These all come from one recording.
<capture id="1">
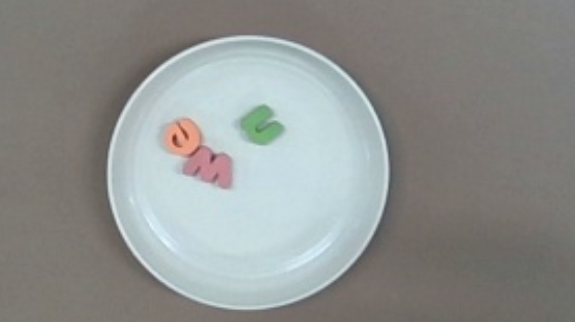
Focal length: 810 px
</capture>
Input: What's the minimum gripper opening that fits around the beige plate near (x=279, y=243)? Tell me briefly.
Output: The span of the beige plate near (x=279, y=243) from edge to edge is 7.8 inches.
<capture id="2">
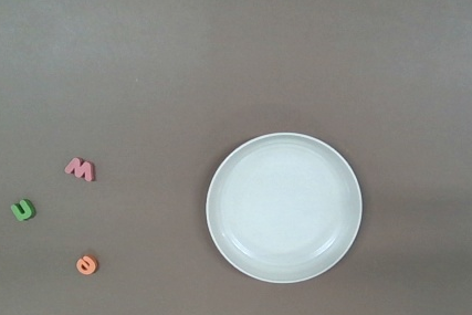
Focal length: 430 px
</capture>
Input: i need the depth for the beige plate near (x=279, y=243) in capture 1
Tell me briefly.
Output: In camera coordinates, the beige plate near (x=279, y=243) in capture 1 has a depth of 23.5 inches.
